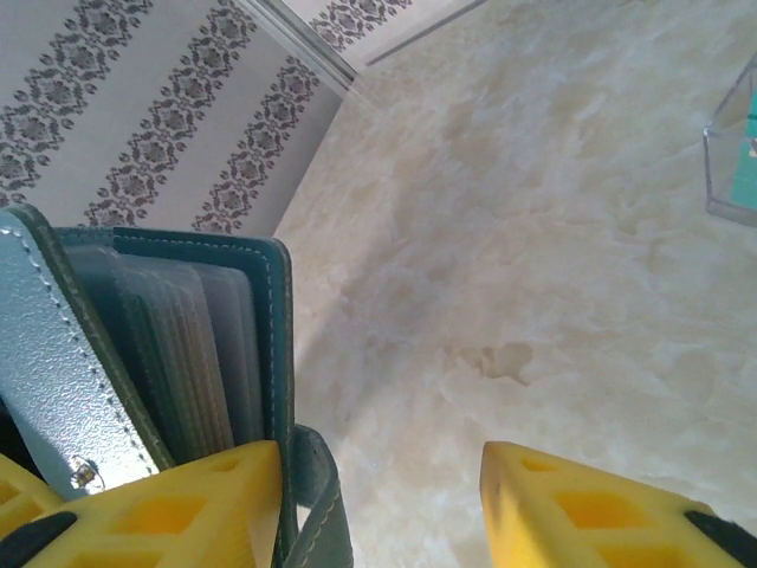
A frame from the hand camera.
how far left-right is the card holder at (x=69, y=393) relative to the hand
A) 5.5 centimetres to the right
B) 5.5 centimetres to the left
B) 5.5 centimetres to the left

